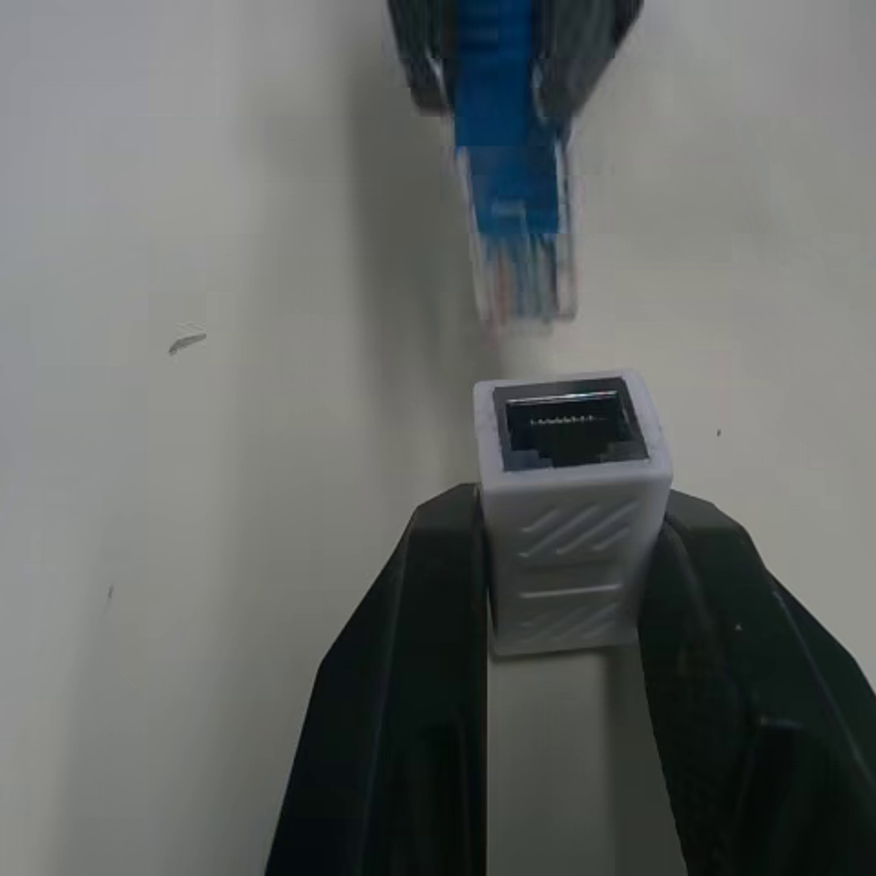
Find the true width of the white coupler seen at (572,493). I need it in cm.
2.0 cm
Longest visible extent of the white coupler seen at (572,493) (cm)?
3.5 cm
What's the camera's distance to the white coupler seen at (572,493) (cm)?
7.6 cm
